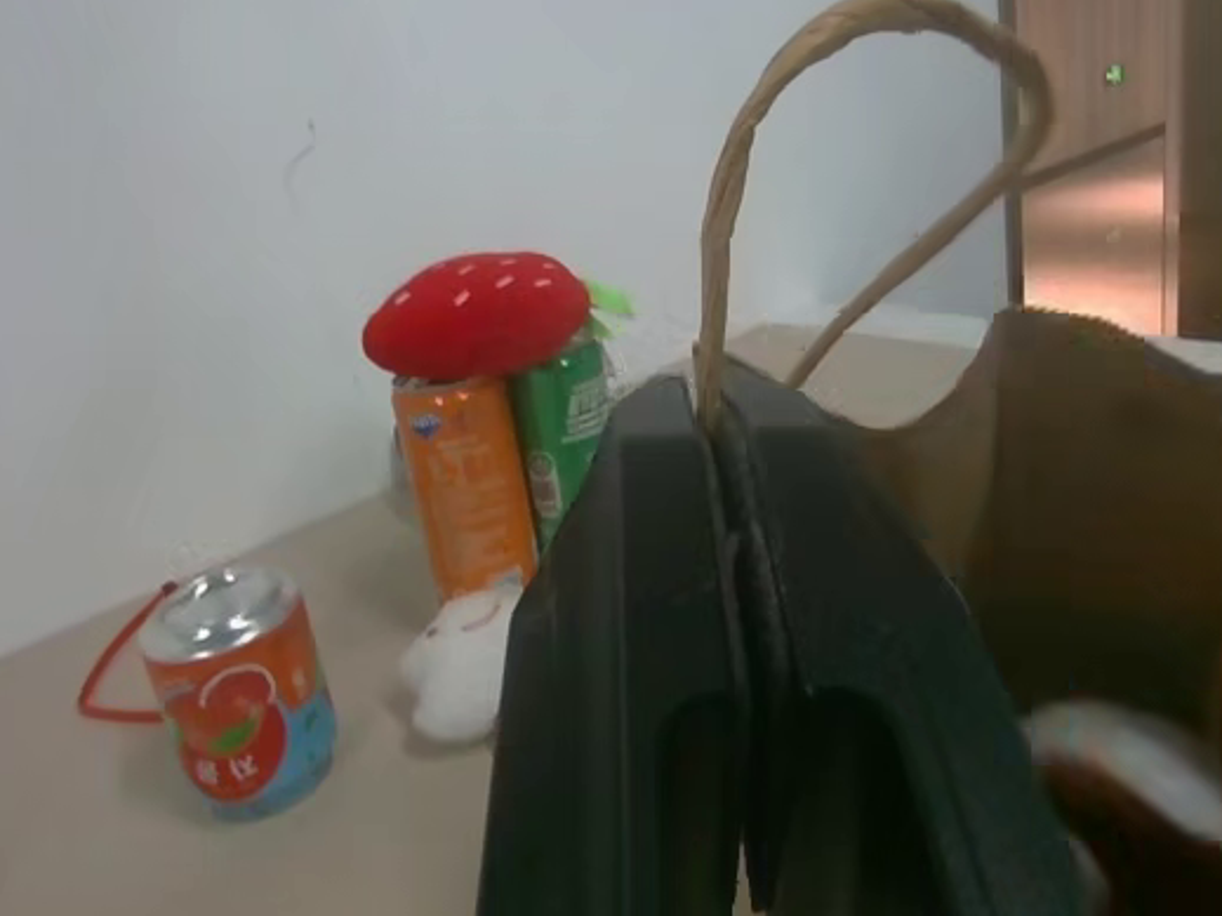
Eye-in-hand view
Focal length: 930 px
<question>what is distance of the green can at <559, 434> to the camera
[A] 49.5 centimeters [B] 72.9 centimeters</question>
<answer>[A] 49.5 centimeters</answer>
<question>Length of the straight line joining the green can at <559, 434> and the smaller can at <238, 693>?
[A] 10.3 centimeters [B] 37.4 centimeters [C] 5.4 centimeters [D] 19.6 centimeters</question>
<answer>[D] 19.6 centimeters</answer>
<question>Compare the depth of the orange can at <469, 481> and the smaller can at <238, 693>; which is closer to the camera?
[A] the smaller can [B] the orange can</question>
<answer>[A] the smaller can</answer>
<question>Give me a length estimate for the smaller can at <238, 693>.
[A] 10.6 centimeters [B] 7.2 centimeters [C] 4.8 centimeters</question>
<answer>[A] 10.6 centimeters</answer>
